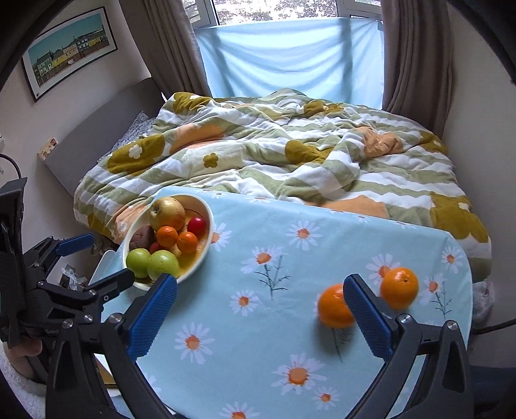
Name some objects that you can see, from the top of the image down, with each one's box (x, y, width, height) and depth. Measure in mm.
- patterned duvet: [74, 89, 417, 192], 688 mm
- light blue cloth: [137, 187, 335, 232], 239 mm
- cream bowl: [121, 194, 93, 97], 370 mm
- yellow apple: [149, 197, 36, 34], 318 mm
- red fruit: [187, 217, 19, 21], 330 mm
- small orange tangerine: [156, 226, 22, 22], 301 mm
- small orange tangerine: [177, 232, 21, 22], 305 mm
- green apple: [147, 250, 33, 31], 264 mm
- large orange fruit: [380, 267, 39, 43], 191 mm
- large orange fruit: [317, 283, 38, 45], 199 mm

